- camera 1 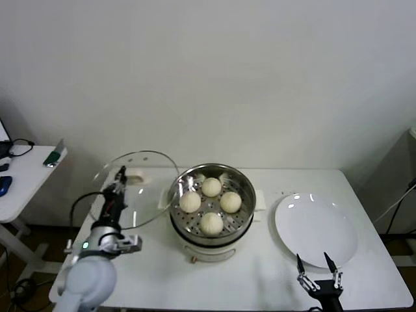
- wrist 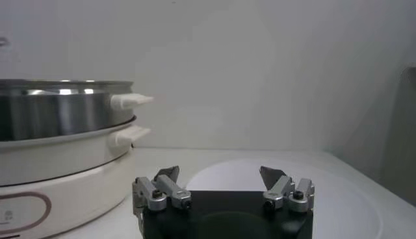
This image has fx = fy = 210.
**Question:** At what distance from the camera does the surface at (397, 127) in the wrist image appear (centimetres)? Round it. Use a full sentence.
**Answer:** Along the camera's viewing axis, the surface at (397, 127) in the wrist image is 67 cm out.

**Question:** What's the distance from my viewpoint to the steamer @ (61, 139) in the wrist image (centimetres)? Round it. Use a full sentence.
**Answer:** By my estimate, the steamer @ (61, 139) in the wrist image is 28 cm from the camera.

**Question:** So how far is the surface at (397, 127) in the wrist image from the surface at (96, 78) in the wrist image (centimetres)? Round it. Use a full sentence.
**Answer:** Between the surface at (397, 127) in the wrist image and the surface at (96, 78) in the wrist image, the distance is 98 cm.

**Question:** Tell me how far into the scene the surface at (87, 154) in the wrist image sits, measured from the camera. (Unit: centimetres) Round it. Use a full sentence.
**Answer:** The z-distance from the camera to the surface at (87, 154) in the wrist image is 31 cm.

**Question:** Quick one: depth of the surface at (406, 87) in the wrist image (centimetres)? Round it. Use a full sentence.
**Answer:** The estimated depth of the surface at (406, 87) in the wrist image from the camera is 65 cm.

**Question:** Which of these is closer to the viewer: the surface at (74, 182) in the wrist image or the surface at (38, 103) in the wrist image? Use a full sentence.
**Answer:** Of the two, the surface at (74, 182) in the wrist image and the surface at (38, 103) in the wrist image, the one nearest the camera is the surface at (38, 103) in the wrist image.

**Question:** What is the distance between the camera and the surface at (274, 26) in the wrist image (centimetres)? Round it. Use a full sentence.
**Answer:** The z-distance from the camera to the surface at (274, 26) in the wrist image is 63 cm.

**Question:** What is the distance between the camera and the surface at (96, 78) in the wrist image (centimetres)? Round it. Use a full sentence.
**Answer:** Seen from the camera, the surface at (96, 78) in the wrist image lies at a depth of 70 cm.

